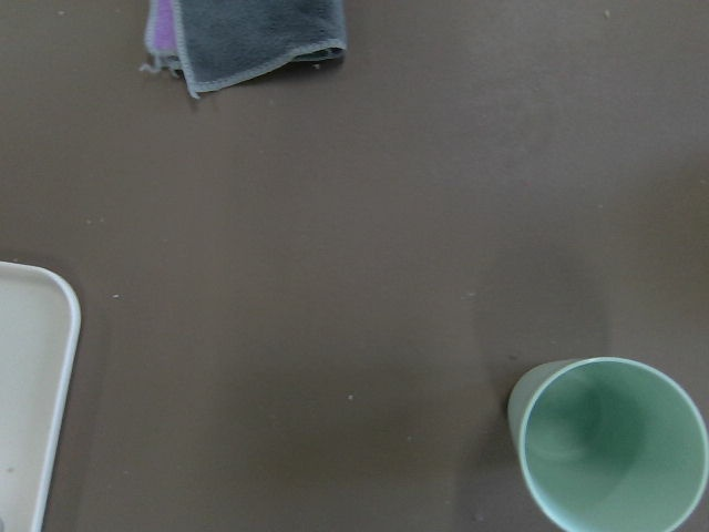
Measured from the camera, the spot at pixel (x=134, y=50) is 34.6 centimeters away.
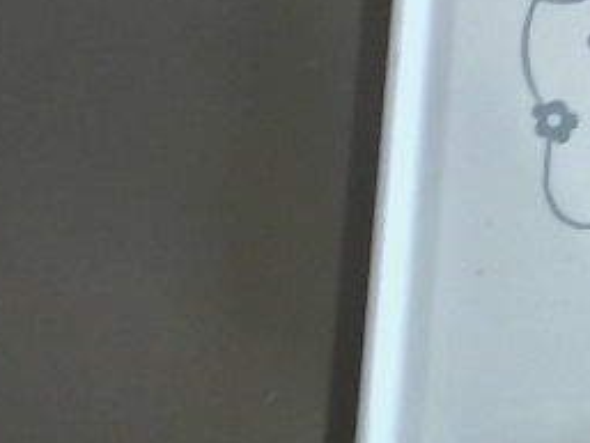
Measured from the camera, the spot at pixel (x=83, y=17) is 24.3 centimeters away.
